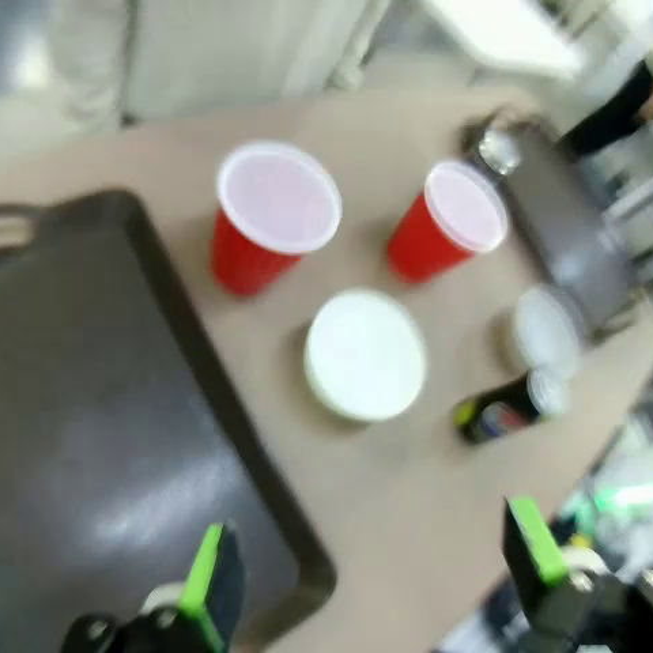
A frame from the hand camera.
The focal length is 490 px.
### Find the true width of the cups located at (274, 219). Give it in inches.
Approximately 3.6 in

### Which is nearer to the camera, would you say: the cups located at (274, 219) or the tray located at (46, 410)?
The tray

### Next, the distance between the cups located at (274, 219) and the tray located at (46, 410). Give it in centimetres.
Approximately 23.4 cm

